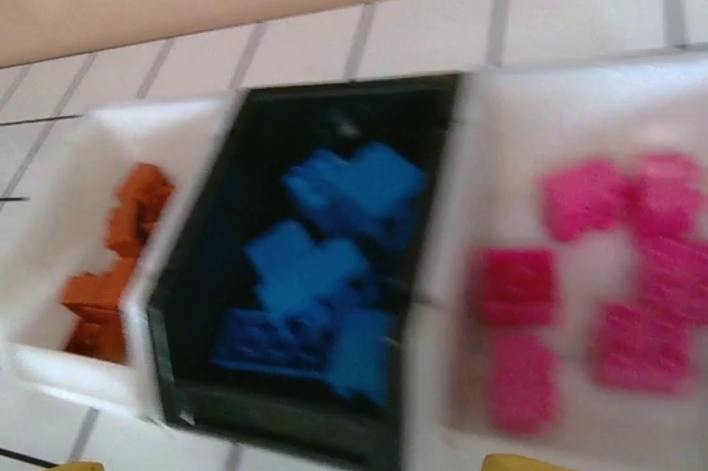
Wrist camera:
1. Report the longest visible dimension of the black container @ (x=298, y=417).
0.181 meters.
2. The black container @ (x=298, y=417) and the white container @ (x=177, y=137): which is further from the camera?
The farther one is the white container.
